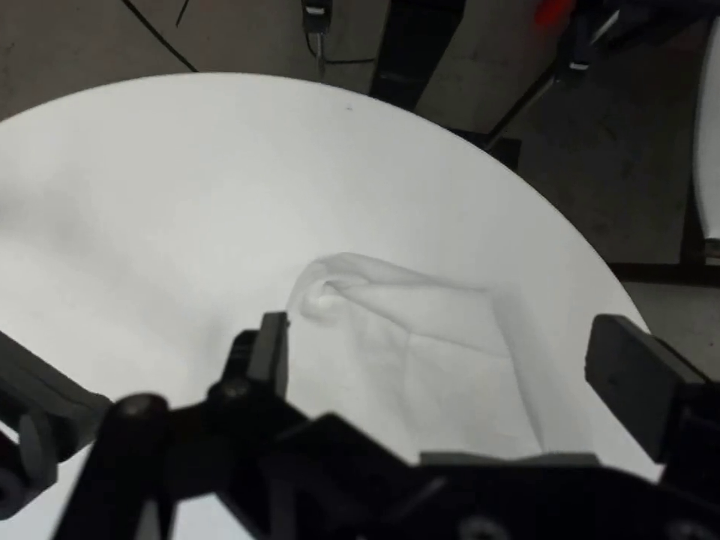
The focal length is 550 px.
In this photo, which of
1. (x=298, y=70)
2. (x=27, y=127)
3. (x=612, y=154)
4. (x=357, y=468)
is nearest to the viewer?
(x=357, y=468)

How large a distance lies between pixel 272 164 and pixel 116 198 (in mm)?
152

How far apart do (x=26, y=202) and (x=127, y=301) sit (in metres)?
0.14

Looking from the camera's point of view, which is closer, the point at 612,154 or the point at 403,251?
the point at 403,251

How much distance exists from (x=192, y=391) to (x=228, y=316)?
0.258 ft

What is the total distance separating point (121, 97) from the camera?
51.3 centimetres

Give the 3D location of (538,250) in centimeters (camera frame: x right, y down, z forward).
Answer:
(16.7, -1.9, 52.9)

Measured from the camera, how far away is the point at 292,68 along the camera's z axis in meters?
1.27

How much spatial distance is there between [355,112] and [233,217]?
0.501 feet

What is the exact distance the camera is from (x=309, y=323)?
438 millimetres

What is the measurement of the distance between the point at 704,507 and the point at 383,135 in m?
0.47

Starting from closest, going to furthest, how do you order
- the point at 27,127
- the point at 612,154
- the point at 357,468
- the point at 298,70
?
the point at 357,468
the point at 27,127
the point at 298,70
the point at 612,154

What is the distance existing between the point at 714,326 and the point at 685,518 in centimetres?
156.2

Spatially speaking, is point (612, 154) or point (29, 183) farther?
point (612, 154)

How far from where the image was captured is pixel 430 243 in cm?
52.5

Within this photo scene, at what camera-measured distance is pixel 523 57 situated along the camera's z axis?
1399 mm

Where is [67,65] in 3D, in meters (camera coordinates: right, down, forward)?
(-0.654, -0.458, 1.201)

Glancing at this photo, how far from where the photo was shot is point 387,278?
0.51 metres

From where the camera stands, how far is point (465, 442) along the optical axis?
479 millimetres

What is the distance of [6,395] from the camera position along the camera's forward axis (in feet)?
0.89

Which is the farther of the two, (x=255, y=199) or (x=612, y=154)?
(x=612, y=154)

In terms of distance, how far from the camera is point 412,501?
79 mm

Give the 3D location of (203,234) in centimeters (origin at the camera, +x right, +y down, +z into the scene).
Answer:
(-14.9, -3.4, 51.6)
